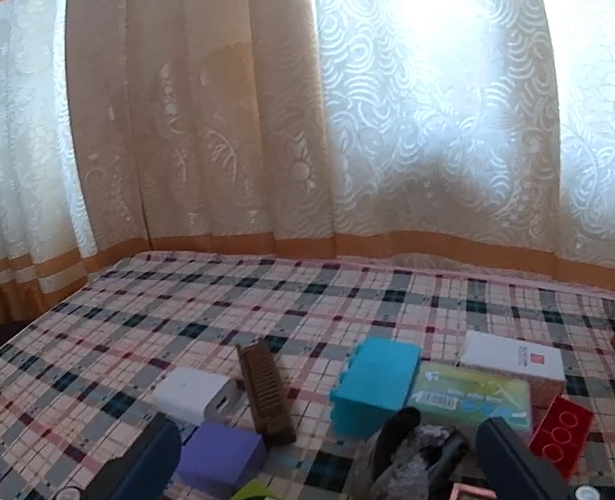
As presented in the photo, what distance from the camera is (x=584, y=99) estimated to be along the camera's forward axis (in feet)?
0.902

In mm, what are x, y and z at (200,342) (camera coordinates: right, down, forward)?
(-96, 79, 296)

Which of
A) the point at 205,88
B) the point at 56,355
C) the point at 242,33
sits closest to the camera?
the point at 56,355

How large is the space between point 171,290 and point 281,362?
8.36 inches

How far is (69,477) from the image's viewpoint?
0.507 feet

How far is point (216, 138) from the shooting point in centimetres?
44.5

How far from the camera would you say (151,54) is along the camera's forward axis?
422mm

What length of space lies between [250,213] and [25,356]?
33.8 centimetres

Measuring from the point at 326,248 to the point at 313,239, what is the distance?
0.021m

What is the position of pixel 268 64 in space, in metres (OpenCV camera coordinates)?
(-0.047, -0.217, 0.373)

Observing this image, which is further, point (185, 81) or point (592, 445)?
point (185, 81)

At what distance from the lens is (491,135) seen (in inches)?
13.27

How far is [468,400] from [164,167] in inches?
18.89

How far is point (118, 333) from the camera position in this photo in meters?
0.323

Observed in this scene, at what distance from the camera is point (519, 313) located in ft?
0.996

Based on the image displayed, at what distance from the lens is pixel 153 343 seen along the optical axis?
300mm

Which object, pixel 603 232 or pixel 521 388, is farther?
pixel 603 232

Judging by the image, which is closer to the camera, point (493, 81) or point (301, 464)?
point (301, 464)

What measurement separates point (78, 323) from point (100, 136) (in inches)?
11.88

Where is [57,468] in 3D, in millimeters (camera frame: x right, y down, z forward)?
(-172, 133, 159)

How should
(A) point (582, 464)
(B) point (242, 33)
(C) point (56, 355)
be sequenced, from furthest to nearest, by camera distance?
1. (B) point (242, 33)
2. (C) point (56, 355)
3. (A) point (582, 464)

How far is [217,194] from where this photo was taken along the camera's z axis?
47.7 cm

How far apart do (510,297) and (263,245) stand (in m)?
0.318
